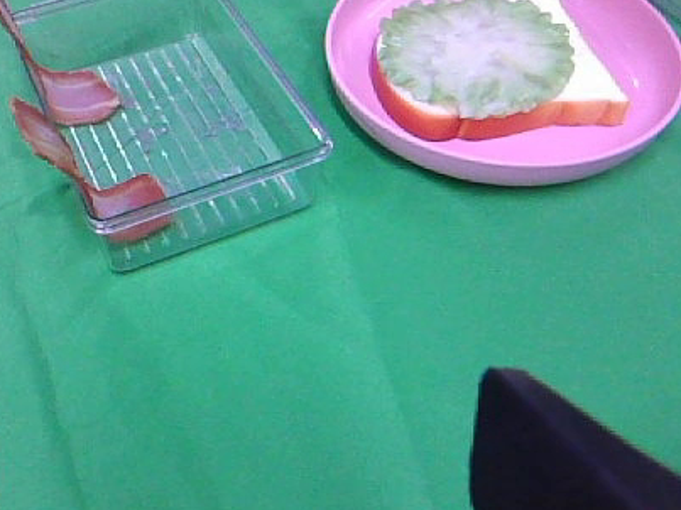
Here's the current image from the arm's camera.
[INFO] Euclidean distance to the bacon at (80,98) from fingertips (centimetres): 43.2
